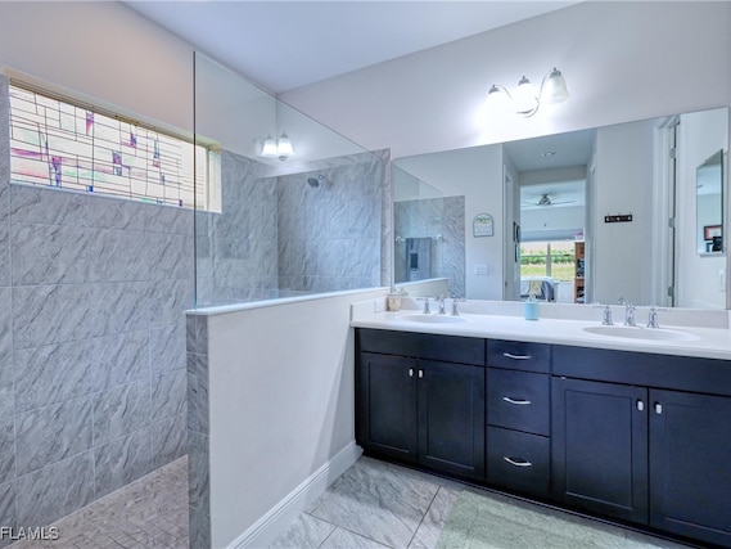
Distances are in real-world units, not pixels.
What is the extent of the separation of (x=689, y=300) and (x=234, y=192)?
8.42 feet

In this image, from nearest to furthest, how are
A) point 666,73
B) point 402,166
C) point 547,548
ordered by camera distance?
point 547,548, point 666,73, point 402,166

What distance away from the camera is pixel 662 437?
4.73 feet

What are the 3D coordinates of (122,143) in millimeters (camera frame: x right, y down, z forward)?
(-1416, -768, 2178)

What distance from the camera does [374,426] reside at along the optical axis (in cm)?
218

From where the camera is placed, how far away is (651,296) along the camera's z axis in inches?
75.4

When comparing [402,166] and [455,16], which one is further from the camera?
[402,166]

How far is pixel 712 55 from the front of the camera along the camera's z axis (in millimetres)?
1744

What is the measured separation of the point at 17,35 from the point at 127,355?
1612 millimetres

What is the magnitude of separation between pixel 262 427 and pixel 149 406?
3.34 ft

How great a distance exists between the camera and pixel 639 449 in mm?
1484

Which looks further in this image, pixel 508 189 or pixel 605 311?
pixel 508 189

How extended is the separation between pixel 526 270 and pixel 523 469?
1.14 meters

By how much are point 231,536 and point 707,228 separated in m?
2.66

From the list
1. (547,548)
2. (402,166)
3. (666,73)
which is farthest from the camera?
(402,166)

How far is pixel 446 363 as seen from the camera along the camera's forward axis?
193 centimetres

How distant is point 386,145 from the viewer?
2.71 meters

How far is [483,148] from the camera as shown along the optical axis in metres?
2.34

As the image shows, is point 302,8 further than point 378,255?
No

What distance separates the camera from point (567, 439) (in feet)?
5.32

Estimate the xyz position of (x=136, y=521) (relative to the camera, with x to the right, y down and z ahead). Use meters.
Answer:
(-1.10, 1.19, 1.79)

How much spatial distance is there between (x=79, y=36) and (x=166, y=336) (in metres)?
1.67

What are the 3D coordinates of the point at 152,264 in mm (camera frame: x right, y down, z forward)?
(-1280, -62, 2235)
